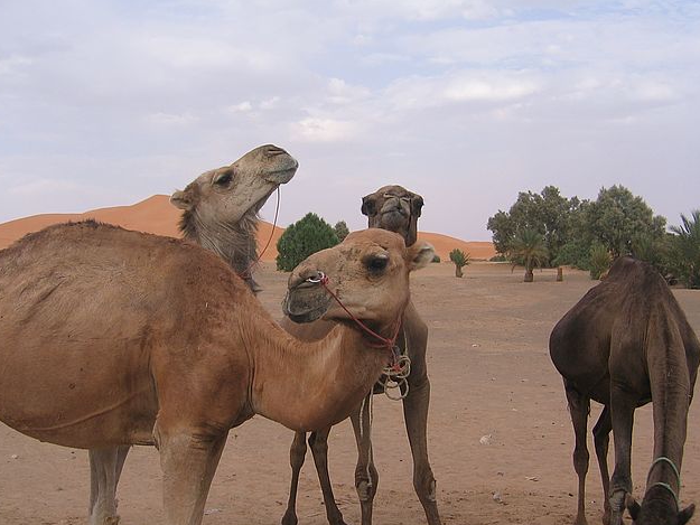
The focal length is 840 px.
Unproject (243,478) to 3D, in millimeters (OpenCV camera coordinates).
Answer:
(-1150, 2342, 9158)

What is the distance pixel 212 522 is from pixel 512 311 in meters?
20.8

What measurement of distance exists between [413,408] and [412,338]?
1.75 feet

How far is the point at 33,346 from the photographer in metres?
4.56

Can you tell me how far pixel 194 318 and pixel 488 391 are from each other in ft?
33.2

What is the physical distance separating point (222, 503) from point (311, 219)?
34.8 metres

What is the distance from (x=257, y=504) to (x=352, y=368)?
4.63 meters

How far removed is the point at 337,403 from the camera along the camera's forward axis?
414cm

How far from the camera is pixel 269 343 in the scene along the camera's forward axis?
4.46 meters

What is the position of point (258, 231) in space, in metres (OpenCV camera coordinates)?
(-0.69, -0.23, 6.32)

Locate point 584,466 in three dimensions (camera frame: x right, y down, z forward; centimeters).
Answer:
(203, 177, 722)

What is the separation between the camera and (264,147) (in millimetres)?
6041

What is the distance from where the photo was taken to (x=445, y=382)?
14867 mm

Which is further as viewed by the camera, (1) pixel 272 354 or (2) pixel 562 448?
(2) pixel 562 448

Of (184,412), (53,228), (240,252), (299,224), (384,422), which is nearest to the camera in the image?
(184,412)

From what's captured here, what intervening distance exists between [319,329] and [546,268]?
48.8 meters

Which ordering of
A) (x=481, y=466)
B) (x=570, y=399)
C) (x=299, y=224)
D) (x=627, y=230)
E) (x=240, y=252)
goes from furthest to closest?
(x=627, y=230) > (x=299, y=224) > (x=481, y=466) > (x=570, y=399) > (x=240, y=252)

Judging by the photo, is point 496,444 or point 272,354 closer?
point 272,354

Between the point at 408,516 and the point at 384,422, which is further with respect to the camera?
the point at 384,422

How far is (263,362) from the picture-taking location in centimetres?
445

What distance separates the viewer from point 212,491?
8731 mm

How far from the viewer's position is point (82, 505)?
8286mm

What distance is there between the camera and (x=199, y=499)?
4.35 m
